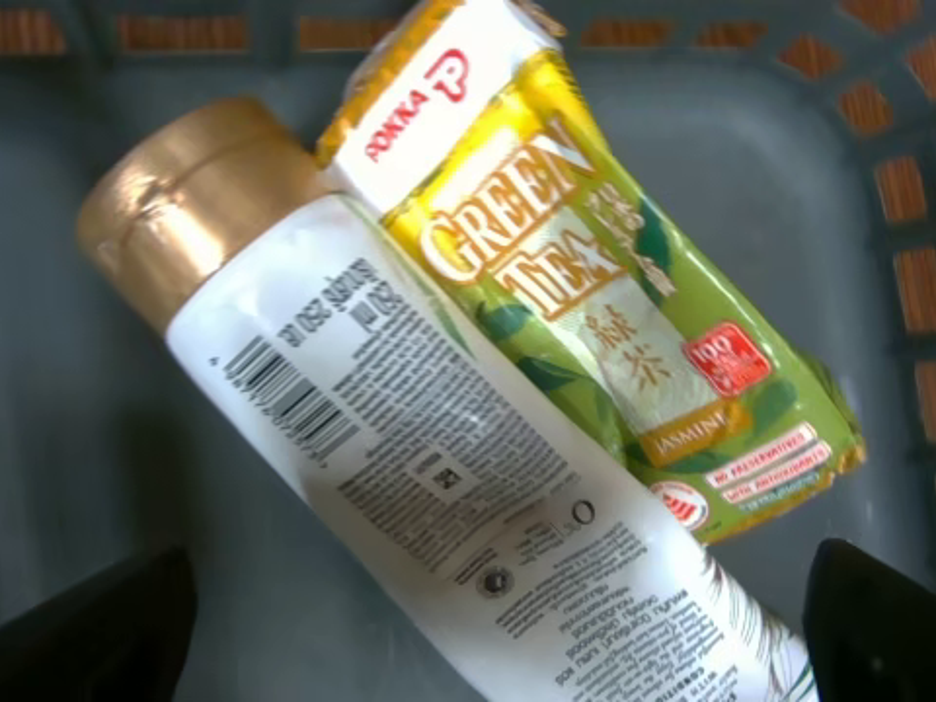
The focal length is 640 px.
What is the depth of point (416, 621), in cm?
12.2
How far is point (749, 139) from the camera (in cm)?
20.3
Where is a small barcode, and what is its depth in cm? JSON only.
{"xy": [260, 371], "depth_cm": 11.4}
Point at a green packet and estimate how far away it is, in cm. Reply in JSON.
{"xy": [463, 145], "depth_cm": 12.3}
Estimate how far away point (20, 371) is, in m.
0.141
